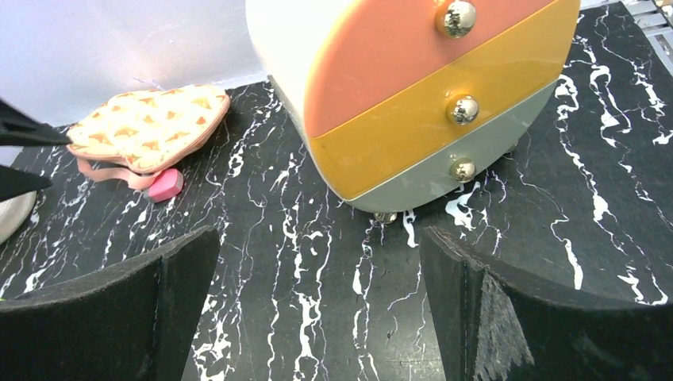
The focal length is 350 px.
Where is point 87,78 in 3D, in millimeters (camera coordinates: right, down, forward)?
(-482, -224, 658)

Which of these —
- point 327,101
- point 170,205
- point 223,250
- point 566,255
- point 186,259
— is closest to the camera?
point 186,259

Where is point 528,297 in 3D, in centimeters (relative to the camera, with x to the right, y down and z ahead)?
(4.1, 2.2, 7.2)

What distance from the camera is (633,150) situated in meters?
0.338

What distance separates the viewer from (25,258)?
0.535 metres

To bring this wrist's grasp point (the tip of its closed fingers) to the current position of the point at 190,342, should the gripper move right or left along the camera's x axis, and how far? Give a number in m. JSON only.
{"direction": "left", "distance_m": 0.043}

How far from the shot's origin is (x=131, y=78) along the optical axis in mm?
651

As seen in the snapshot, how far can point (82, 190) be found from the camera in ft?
1.923

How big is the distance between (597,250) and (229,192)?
421 mm

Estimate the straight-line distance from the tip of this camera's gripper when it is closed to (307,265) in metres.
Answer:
0.241

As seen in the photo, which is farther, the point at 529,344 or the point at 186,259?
the point at 186,259

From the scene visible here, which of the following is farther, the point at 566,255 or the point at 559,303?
the point at 566,255

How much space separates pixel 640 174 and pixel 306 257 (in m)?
0.341

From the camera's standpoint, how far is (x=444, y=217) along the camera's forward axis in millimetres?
362

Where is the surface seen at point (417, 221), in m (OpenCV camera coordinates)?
(0.087, 0.030, 0.368)

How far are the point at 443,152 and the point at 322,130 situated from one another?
0.397ft

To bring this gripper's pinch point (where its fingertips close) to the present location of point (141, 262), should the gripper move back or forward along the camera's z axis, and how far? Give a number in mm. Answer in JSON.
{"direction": "back", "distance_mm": 52}

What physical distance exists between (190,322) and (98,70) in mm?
710

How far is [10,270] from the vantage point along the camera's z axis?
0.530 meters

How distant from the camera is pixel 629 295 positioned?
27.7 centimetres

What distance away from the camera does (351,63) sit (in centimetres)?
20.2

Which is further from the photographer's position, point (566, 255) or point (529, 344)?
point (566, 255)

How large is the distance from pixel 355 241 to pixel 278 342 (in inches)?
5.10

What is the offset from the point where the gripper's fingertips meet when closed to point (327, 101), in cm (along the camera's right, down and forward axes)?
(0.2, -7.5, 6.6)

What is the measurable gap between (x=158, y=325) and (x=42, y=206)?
683 mm

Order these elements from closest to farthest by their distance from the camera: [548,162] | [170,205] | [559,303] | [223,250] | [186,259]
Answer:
[559,303], [186,259], [548,162], [223,250], [170,205]

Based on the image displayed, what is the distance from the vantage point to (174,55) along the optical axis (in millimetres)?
599
